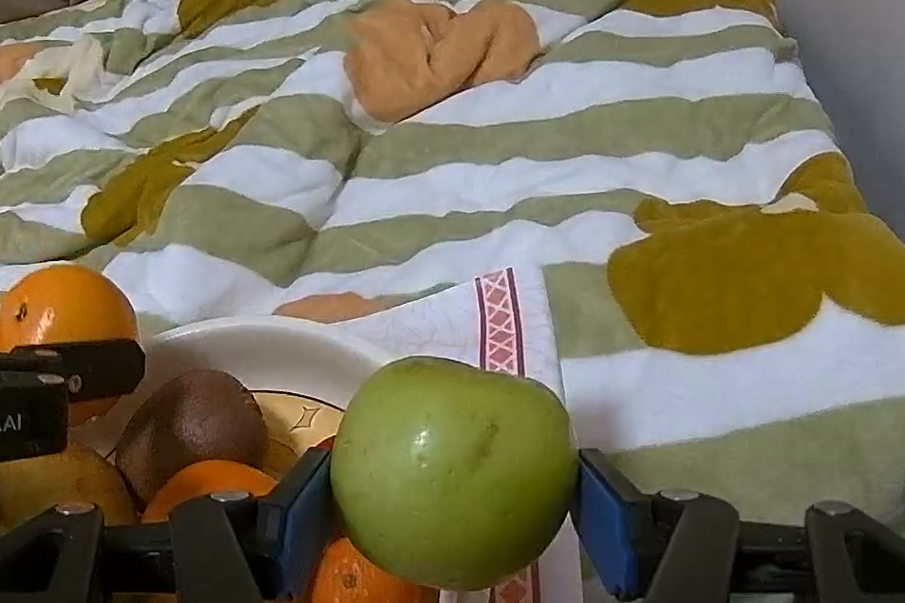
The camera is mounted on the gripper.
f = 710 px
1. Which side of the frame, right or left, holds the orange @ [61, 304]?
left
2. Would the lens need a shorter focus distance for the yellowish fruit @ [3, 497] than for the green apple?
no
3. Suppose something hits the orange @ [61, 304] on the side opposite the kiwi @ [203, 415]. Does the orange @ [61, 304] move right or left in the image?
right
4. Counting sideways only, which of the kiwi or the green apple sits farther from the left side of the frame?
the green apple
5. To get the yellowish fruit @ [3, 497] sharp after focusing on the green apple, would the focus have to move farther out?
yes
6. If a cover slid in from the right edge of the image, would the green apple be hidden before or after the yellowish fruit @ [3, 497]?
before
